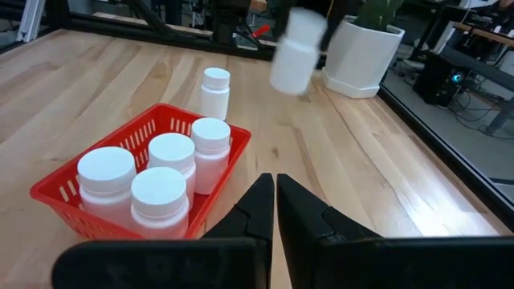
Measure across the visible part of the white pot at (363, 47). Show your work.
Actual size ≈ 13.4 cm
Opposite edges: (343, 94), (370, 29)
Size in pixels = √((370 − 343)² + (94 − 29)²) = 70 px
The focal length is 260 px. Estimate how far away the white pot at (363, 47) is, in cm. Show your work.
Distance from the camera = focal length × actual size / size in pixels = 260 × 13.4 / 70 = 49.8 cm
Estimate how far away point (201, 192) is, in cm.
26.1
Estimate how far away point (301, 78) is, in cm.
25.4
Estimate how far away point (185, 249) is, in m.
0.03
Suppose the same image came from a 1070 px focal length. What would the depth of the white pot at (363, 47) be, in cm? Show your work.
Distance from the camera = focal length × actual size / size in pixels = 1070 × 13.4 / 70 = 204.8 cm
